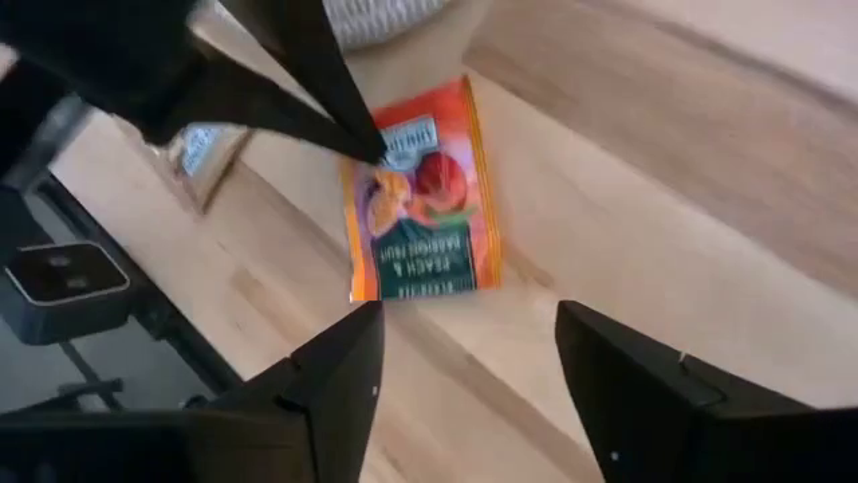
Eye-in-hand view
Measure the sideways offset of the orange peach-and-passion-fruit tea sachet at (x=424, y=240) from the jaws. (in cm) It's 1.6 centimeters left.
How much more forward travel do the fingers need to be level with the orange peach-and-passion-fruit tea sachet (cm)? Something like 6.0 centimeters.
